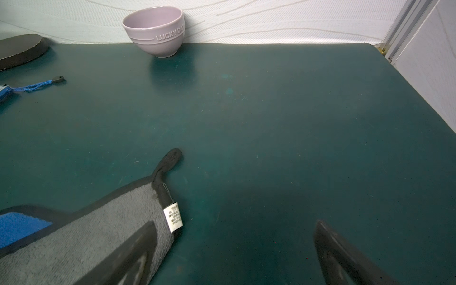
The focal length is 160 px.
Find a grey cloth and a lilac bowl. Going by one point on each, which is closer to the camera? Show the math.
Grey cloth: pixel (59, 258), depth: about 14.7 cm
Lilac bowl: pixel (148, 20), depth: about 34.5 cm
Compare the depths: 14.7 < 34.5
Closer: grey cloth
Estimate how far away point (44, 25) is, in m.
0.42
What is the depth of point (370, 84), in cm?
28.4
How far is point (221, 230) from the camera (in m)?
0.16
